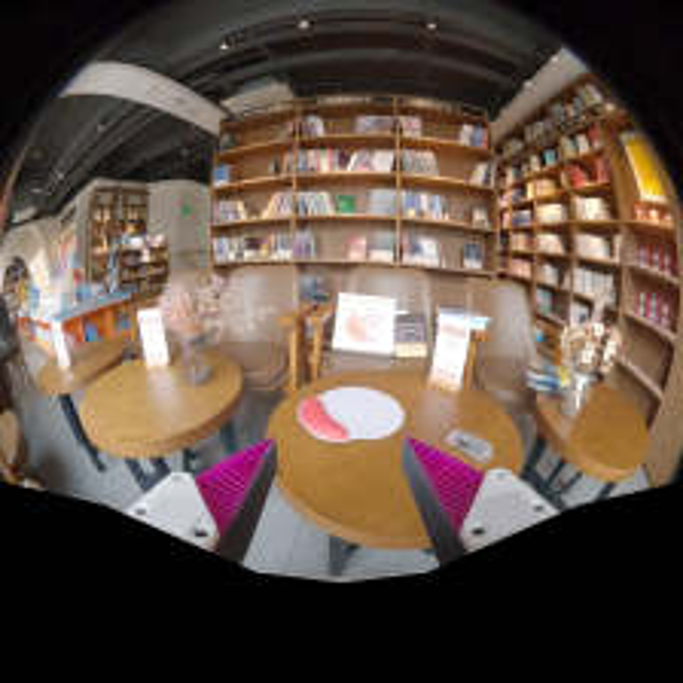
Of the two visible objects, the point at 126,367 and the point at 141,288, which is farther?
the point at 141,288

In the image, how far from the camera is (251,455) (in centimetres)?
12.2

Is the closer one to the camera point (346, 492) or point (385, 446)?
point (346, 492)

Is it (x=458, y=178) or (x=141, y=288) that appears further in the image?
(x=141, y=288)

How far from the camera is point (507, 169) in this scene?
2.780 metres

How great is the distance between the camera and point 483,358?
126.0 cm

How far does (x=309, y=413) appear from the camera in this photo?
61.7cm

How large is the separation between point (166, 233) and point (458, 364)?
21.231 feet

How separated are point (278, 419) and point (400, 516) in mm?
366

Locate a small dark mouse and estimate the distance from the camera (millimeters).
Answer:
[468, 446], 494 millimeters

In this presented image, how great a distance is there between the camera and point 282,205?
6.935 ft

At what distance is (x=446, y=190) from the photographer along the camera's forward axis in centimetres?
206.2

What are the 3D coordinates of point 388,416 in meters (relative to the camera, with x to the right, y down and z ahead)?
(0.115, 0.186, 0.632)

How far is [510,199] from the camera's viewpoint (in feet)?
9.843

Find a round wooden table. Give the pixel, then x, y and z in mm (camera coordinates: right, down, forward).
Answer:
(382, 474), at (77, 250, 453)

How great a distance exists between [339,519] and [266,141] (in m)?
2.631

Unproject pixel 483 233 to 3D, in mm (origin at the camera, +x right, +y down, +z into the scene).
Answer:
(1352, -1025, 2144)

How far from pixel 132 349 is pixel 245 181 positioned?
5.619 ft

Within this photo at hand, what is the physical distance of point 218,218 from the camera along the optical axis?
85.92 inches
